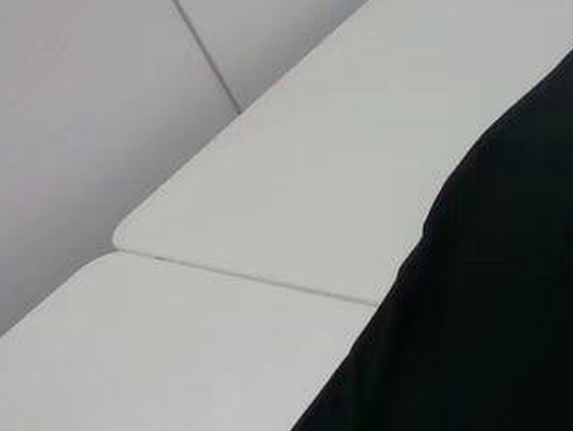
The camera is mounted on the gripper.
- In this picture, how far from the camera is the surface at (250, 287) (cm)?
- About 66.3 centimeters.
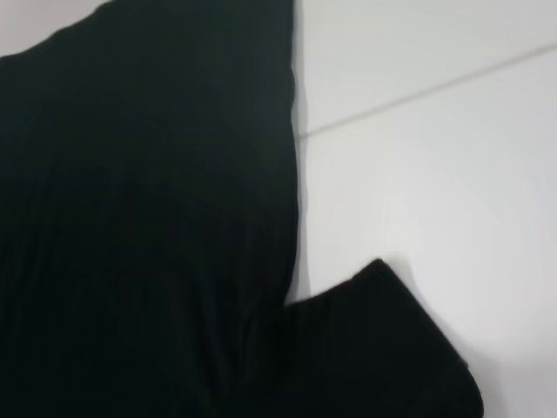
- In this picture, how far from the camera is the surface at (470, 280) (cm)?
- About 25.2 centimeters.
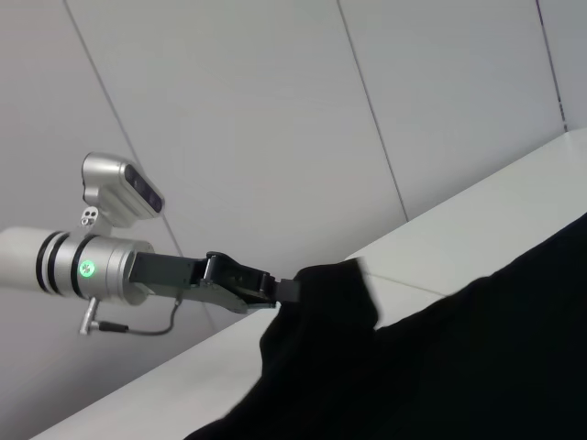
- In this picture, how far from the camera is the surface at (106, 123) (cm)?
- About 77.7 centimeters.
